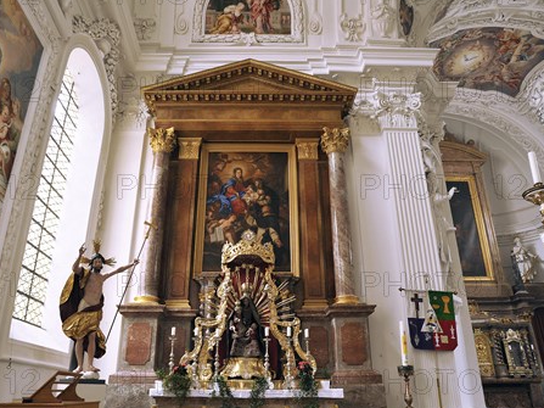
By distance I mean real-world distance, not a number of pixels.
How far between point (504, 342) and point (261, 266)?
8.97 metres

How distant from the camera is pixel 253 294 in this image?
21.6ft

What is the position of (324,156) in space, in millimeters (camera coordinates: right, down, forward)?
(913, -835, 7954)

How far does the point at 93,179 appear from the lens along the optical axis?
23.6ft

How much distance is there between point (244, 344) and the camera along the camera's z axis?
19.9 feet

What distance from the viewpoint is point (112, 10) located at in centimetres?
761

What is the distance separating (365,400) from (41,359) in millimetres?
4347

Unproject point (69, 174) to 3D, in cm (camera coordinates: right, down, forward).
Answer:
(-346, -50, 730)

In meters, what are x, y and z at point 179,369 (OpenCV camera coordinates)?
(-1.25, 2.24, 5.80)

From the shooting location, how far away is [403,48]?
882 cm

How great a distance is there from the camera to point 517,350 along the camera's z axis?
12.3m

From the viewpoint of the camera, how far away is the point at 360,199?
7.80 m

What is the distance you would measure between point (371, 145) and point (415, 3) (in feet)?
13.1

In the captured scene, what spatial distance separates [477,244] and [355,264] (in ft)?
26.4

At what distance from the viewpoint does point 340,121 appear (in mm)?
7952

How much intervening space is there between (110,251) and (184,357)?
235cm

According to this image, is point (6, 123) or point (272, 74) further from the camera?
point (272, 74)

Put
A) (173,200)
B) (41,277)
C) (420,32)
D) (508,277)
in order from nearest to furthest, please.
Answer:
1. (41,277)
2. (173,200)
3. (420,32)
4. (508,277)

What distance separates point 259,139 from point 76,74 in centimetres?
336

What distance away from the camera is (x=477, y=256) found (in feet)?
45.0

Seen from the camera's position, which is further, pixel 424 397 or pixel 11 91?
pixel 424 397

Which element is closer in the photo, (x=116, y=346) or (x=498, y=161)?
(x=116, y=346)

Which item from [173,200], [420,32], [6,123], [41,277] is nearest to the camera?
[6,123]
